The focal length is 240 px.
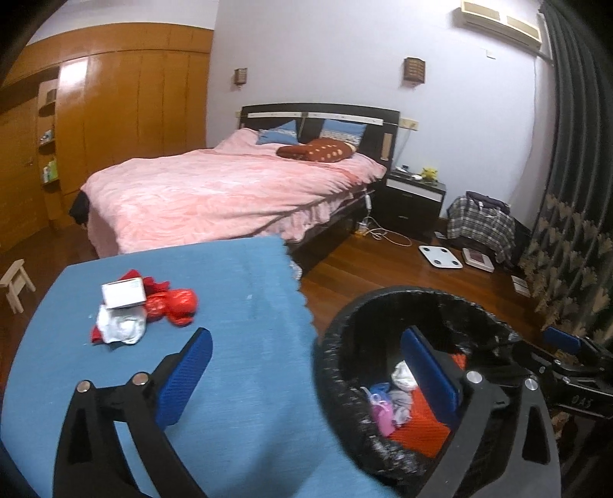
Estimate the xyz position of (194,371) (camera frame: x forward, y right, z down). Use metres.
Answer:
(0.083, -0.047, 0.047)

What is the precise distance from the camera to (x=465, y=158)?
1542 millimetres

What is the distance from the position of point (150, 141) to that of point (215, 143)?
1.003 metres

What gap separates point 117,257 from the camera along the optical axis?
16.57 inches

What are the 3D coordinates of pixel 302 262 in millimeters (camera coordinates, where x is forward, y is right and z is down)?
(1175, -20, 5)

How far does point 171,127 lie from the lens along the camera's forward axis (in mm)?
2465

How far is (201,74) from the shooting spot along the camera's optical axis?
7.767 ft

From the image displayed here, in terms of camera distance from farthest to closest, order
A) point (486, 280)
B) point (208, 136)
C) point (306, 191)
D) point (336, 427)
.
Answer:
point (208, 136) → point (486, 280) → point (306, 191) → point (336, 427)

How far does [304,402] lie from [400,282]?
46.64 inches

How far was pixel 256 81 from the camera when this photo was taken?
221.6cm

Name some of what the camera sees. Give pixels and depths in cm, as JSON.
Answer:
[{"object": "bin", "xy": [333, 367], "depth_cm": 24.0}, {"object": "bed", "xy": [229, 191], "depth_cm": 79.7}, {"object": "small white box", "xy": [123, 293], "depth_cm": 22.2}]

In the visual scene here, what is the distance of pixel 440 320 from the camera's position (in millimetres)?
376

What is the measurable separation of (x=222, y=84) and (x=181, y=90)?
599 millimetres

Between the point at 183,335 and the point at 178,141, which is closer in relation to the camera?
the point at 183,335

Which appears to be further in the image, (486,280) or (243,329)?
(486,280)

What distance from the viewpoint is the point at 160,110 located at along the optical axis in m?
2.191

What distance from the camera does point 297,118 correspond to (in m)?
2.155

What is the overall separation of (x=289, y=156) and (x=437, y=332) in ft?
5.056
